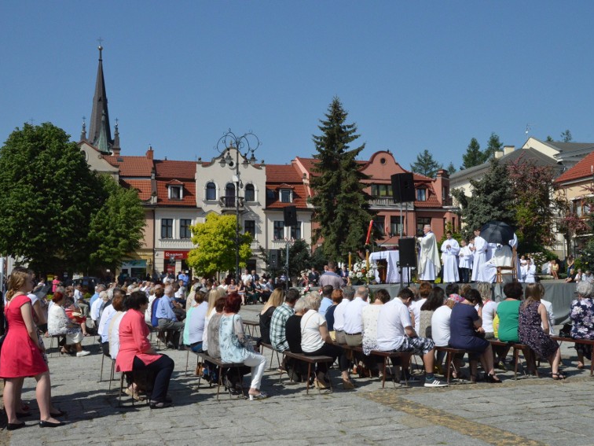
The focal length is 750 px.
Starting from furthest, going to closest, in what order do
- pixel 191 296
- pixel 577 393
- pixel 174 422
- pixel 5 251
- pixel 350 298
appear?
pixel 5 251 > pixel 191 296 > pixel 350 298 > pixel 577 393 > pixel 174 422

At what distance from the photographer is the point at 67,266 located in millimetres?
49875

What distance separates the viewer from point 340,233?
51.9 m

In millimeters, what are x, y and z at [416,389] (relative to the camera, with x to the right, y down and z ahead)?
(1769, 2475, 11133)

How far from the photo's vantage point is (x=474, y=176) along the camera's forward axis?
3076 inches

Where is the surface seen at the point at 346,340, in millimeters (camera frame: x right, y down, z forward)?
(830, 1992, 12664)

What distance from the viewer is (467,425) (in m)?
8.30

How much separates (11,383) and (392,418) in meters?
4.38

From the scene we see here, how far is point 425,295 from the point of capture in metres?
13.2

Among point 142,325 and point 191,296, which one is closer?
point 142,325

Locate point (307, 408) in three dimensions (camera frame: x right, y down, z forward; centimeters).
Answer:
(14, 237, 959)

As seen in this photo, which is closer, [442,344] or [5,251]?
[442,344]

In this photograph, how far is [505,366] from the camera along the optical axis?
13.5m

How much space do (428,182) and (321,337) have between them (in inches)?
2459

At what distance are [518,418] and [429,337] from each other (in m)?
3.89

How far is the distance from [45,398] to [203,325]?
453 cm

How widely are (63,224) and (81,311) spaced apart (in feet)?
92.7

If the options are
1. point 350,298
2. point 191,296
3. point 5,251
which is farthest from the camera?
point 5,251

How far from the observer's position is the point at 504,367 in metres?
13.4

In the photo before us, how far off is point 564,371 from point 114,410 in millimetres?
7706

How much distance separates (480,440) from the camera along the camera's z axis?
757 centimetres

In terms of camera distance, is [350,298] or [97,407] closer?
[97,407]

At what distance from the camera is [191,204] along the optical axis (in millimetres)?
67937
